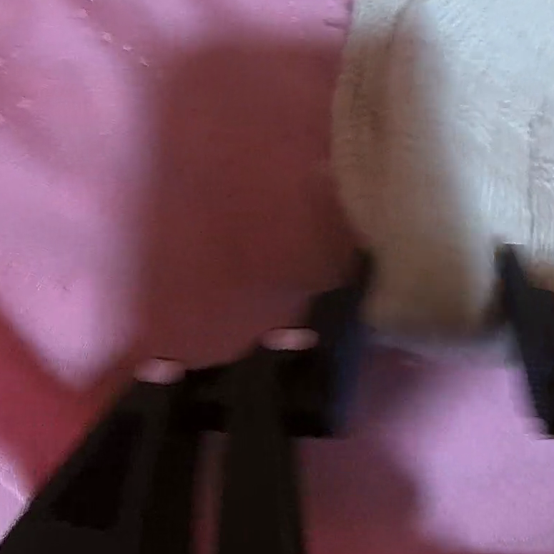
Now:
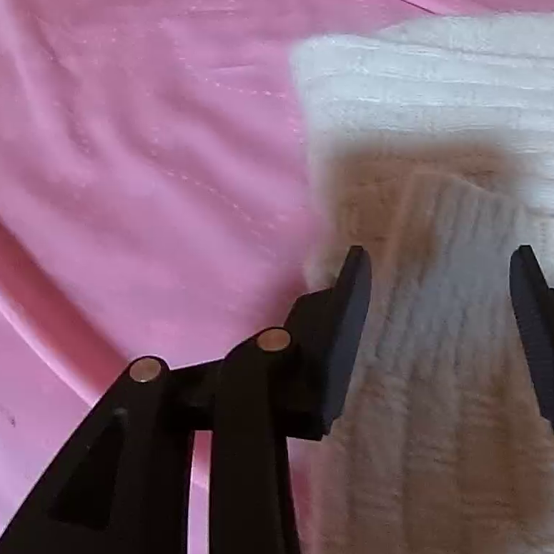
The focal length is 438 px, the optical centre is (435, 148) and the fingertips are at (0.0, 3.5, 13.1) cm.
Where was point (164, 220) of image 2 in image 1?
[75, 101]
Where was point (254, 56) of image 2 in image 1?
out of view
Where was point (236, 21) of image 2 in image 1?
out of view
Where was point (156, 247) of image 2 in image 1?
[55, 144]
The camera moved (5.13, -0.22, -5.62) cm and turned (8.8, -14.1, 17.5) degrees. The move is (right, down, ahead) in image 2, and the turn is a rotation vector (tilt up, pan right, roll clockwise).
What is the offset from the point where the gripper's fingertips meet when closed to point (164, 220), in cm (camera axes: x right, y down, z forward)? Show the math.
Same point in image 1: (75, 101)
Lens distortion: too large to triangulate
Depth by eye ≈ 16.8 cm
Right of the camera ≈ -12.2 cm
Down from the camera ≈ 3.2 cm
From the fingertips = (right, down, depth) − fingertips = (-12.2, 3.2, 16.8) − (0.0, 3.5, 13.1) = (-12.2, -0.3, 3.7) cm
Would the fingertips close on that exact spot? no
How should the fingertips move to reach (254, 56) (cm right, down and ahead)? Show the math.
Same point in image 1: out of view, so can't triangulate
Depth by eye ≈ 24.6 cm
Right of the camera ≈ -11.0 cm
Down from the camera ≈ -5.6 cm
From the fingertips = (right, down, depth) − fingertips = (-11.0, -5.6, 24.6) − (0.0, 3.5, 13.1) = (-11.0, -9.1, 11.5) cm
Would the fingertips close on that exact spot? no
